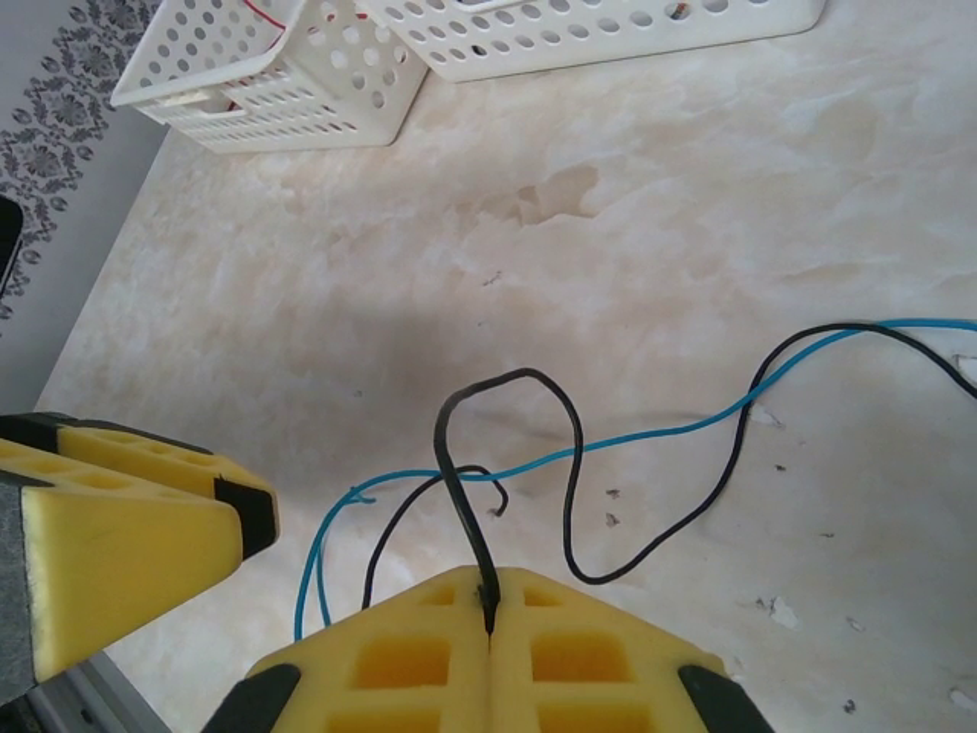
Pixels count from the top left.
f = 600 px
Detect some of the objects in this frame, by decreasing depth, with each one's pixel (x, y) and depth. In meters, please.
white plastic basket: [223, 75]; 0.307 m
white plastic basket: [460, 40]; 0.282 m

